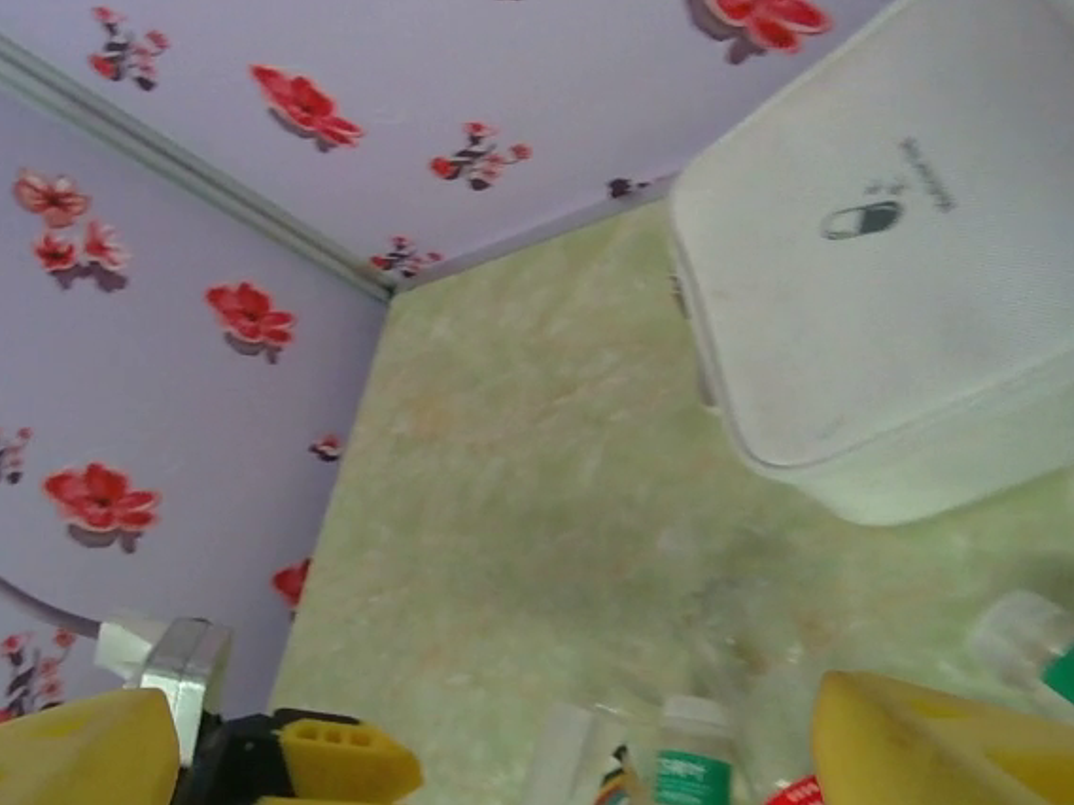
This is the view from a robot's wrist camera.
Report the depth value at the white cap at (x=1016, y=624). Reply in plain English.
The camera is separated from the white cap at (x=1016, y=624) by 30.6 cm.
